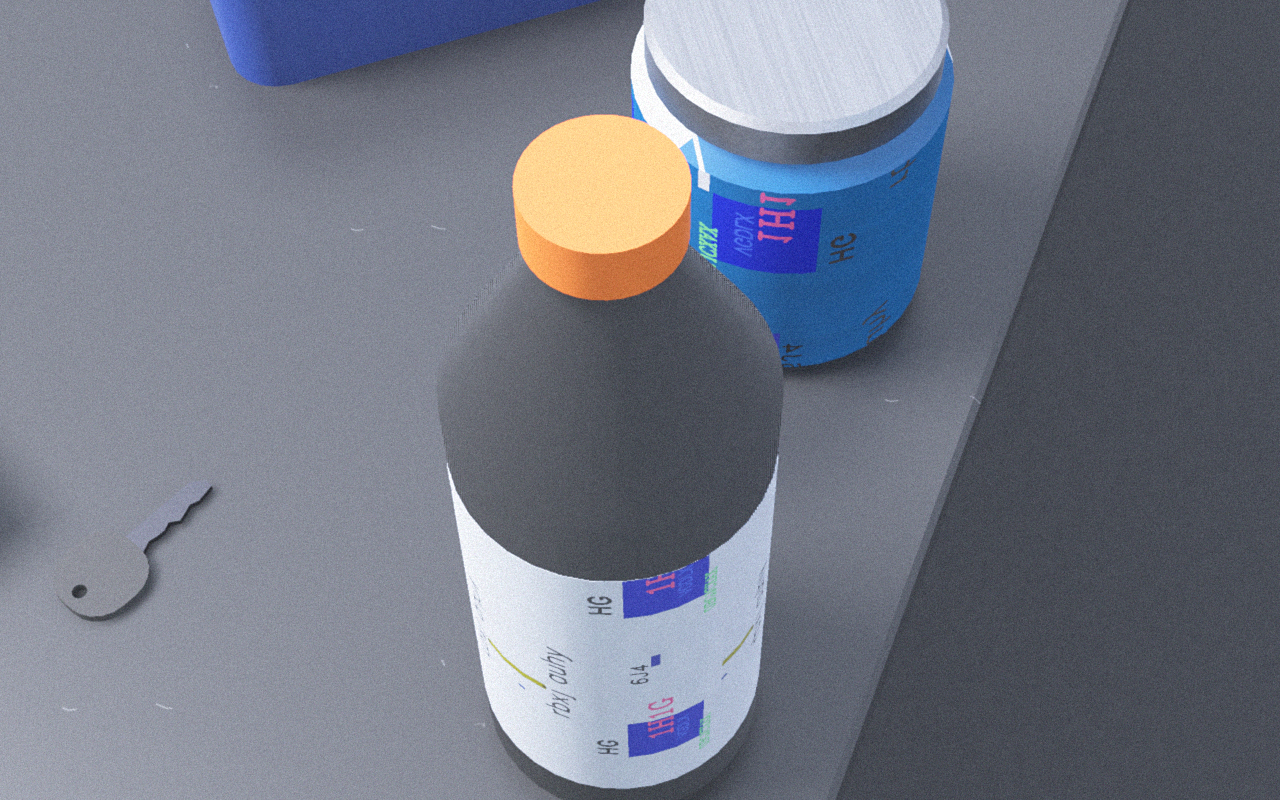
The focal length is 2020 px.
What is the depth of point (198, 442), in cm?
54.5
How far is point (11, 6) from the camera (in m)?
0.63
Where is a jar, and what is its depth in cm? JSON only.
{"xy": [805, 151], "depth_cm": 47.8}
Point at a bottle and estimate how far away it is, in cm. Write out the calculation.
Pixel: (613, 474)
Edge pixels: (446, 457), (777, 457)
Size in the image = 777 - 446 = 331 px
Real size ~ 6.3 cm
Distance = focal length * real size / size in the image = 2020 * 6.3 / 331 = 38.4 cm
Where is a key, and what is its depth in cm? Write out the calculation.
Pixel: (118, 561)
Edge pixels: (67, 606), (208, 483)
Size in the image = sqrt((208 - 67)**2 + (606 - 483)**2) = 187 px
Real size ~ 4.8 cm
Distance = focal length * real size / size in the image = 2020 * 4.8 / 187 = 51.9 cm
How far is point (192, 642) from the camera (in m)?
0.51
